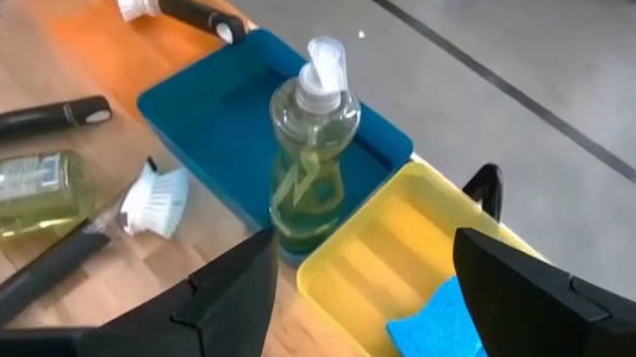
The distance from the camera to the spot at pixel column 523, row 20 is 207 cm.
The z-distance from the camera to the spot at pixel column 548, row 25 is 207 cm.
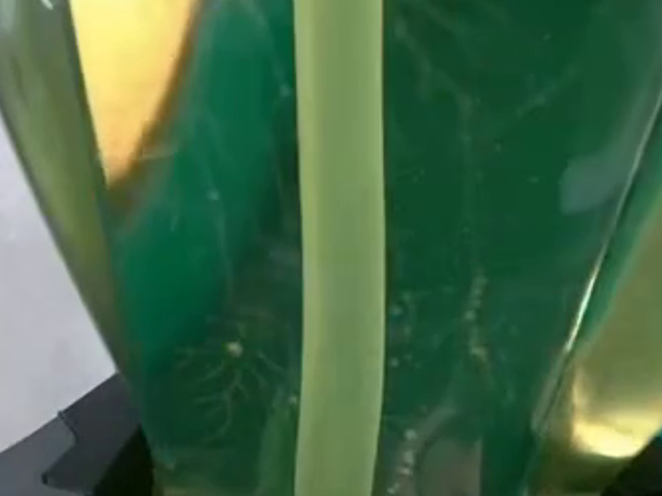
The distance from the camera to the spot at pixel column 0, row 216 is 128 cm.
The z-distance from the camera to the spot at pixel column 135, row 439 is 7 cm.
